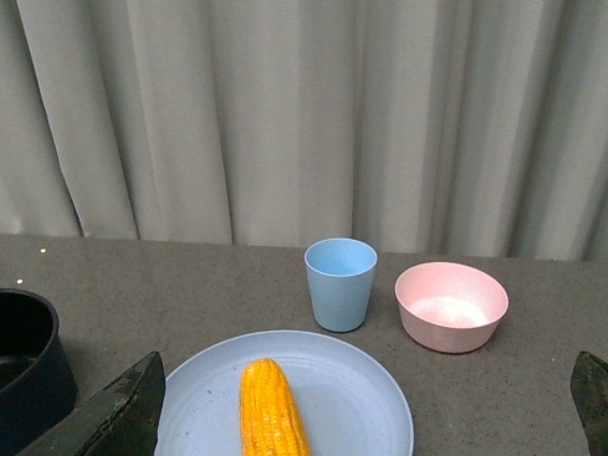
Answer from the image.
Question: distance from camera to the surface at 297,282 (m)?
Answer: around 0.635 m

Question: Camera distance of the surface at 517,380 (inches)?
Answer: around 18.5 in

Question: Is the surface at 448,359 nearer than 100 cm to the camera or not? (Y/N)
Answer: Y

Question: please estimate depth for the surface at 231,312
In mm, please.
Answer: around 581 mm

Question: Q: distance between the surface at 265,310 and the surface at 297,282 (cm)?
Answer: around 6.8 cm

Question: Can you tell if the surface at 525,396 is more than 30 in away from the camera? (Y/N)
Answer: N

